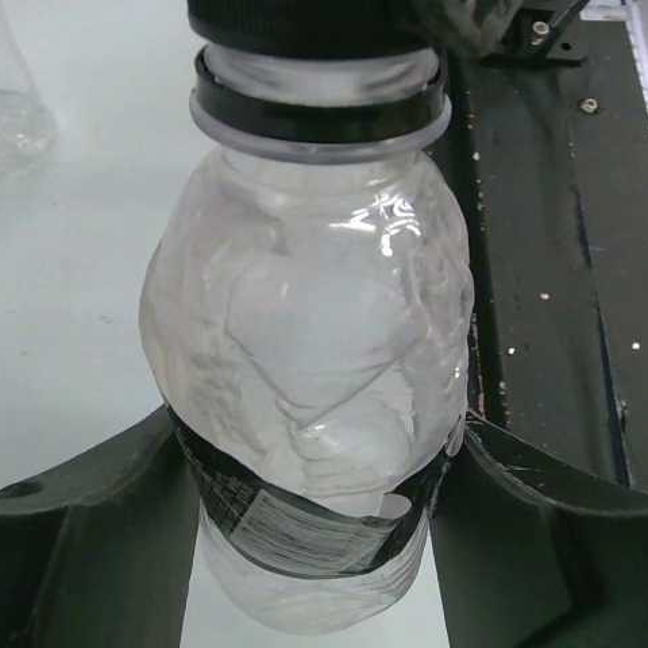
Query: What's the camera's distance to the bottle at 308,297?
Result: 0.073 m
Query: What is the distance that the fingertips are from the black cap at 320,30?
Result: 0.106 m
